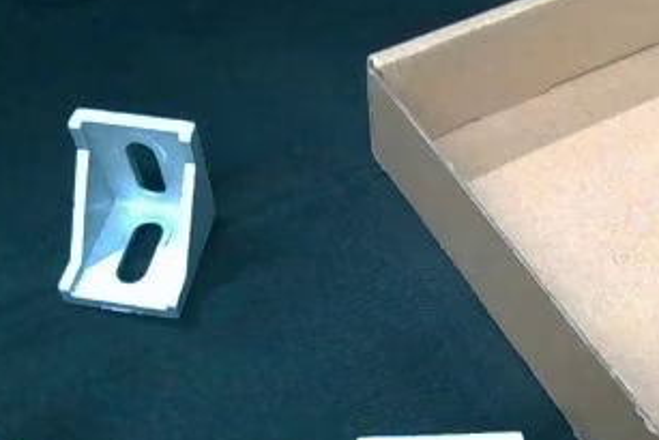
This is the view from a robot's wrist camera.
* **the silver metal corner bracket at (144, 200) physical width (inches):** 1.5
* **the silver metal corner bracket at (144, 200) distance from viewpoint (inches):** 10.0
